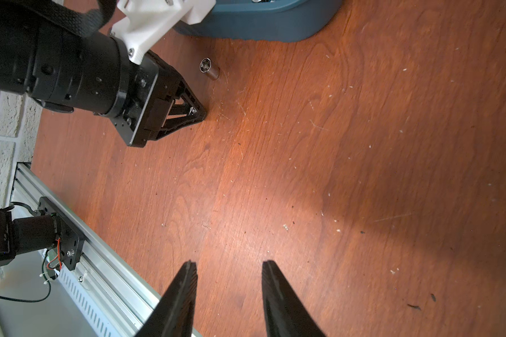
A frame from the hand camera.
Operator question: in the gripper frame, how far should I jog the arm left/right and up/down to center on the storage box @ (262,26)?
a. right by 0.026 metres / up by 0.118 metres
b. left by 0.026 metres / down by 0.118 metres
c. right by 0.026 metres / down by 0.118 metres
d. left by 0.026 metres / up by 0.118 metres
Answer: a
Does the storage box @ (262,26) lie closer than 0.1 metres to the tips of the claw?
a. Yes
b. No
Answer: b
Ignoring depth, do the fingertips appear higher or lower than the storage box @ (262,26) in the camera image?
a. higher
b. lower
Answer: b
